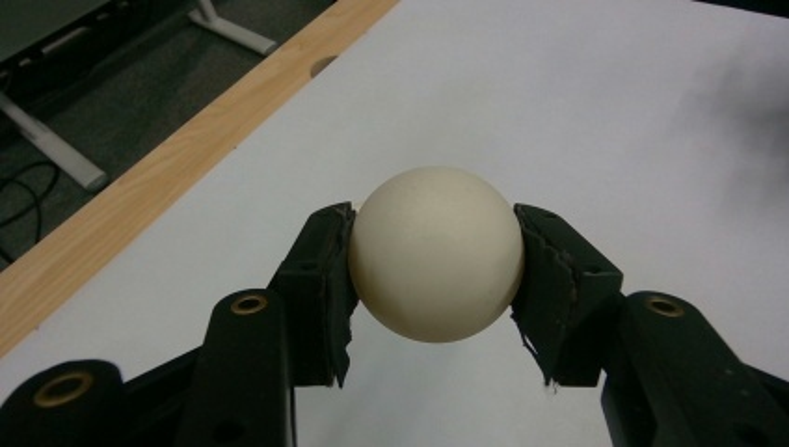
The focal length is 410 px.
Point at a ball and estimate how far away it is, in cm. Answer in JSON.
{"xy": [436, 241], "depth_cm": 7.8}
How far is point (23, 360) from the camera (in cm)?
27.7
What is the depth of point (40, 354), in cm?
27.8
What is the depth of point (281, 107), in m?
0.396
